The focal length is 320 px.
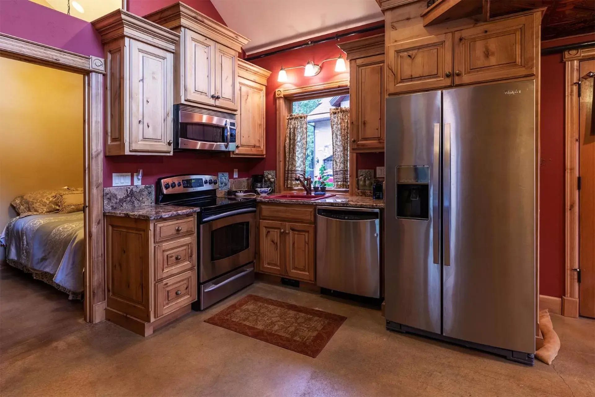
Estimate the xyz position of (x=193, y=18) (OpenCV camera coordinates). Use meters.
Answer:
(-0.92, -1.59, 2.78)

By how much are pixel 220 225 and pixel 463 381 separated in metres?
2.12

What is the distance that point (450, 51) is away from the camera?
7.19 ft

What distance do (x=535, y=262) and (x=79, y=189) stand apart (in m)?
5.29

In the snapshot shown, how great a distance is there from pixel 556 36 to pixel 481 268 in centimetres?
203

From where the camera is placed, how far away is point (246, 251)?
3.26 meters

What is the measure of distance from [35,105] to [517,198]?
558cm

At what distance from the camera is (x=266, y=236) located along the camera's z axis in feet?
11.0

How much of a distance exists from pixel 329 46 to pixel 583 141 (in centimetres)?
260

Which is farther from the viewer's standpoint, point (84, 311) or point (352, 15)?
point (352, 15)

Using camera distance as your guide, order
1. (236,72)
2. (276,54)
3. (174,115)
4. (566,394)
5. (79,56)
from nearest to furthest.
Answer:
(566,394), (79,56), (174,115), (236,72), (276,54)

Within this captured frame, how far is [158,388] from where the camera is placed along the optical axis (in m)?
1.75

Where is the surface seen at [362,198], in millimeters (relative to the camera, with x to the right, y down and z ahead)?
(672, -5, 3281)

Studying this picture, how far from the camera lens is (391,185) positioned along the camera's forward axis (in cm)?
229

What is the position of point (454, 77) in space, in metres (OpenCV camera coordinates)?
(1.09, -0.84, 2.18)

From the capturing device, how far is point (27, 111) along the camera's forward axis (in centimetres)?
421

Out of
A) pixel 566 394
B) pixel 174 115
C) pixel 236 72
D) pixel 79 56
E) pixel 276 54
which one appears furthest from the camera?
pixel 276 54

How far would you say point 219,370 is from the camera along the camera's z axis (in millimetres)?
1923

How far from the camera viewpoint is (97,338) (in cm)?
231

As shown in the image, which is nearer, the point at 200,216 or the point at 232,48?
the point at 200,216

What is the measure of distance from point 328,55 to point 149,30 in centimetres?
195

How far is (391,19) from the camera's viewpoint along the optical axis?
2.40 meters

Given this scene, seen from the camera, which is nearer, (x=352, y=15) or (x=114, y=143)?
(x=114, y=143)
